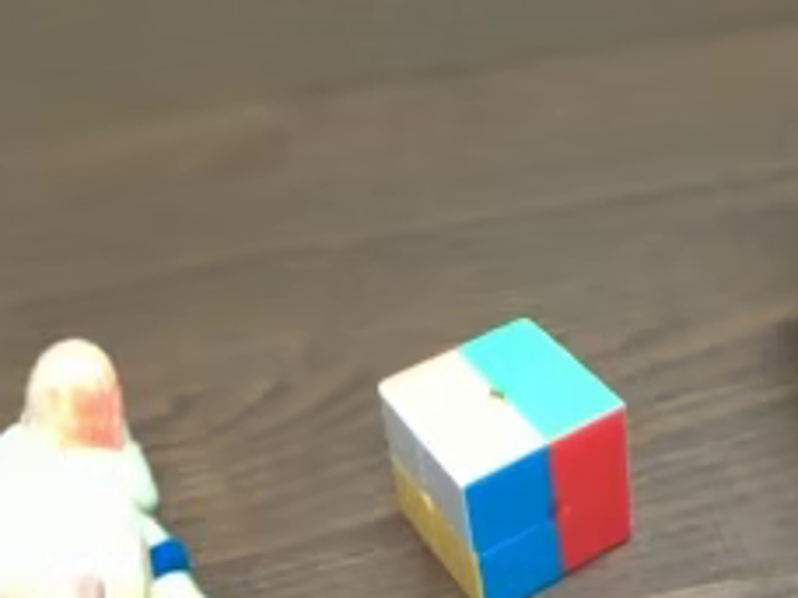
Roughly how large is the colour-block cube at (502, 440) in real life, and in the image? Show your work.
Real span: about 6.6 cm
Endpoints: (451, 351), (575, 567)
Apparent span = sqrt((575 - 451)^2 + (567 - 351)^2) = 249 px
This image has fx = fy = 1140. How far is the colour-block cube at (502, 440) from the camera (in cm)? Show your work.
Distance from the camera = focal length * real span / apparent span = 1140 * 6.6 / 249 = 30.2 cm
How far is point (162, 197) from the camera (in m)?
0.522
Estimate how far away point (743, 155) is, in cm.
49.7
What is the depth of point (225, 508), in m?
0.343
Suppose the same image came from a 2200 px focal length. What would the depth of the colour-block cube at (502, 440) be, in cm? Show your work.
Distance from the camera = focal length * real span / apparent span = 2200 * 6.6 / 249 = 58.3 cm
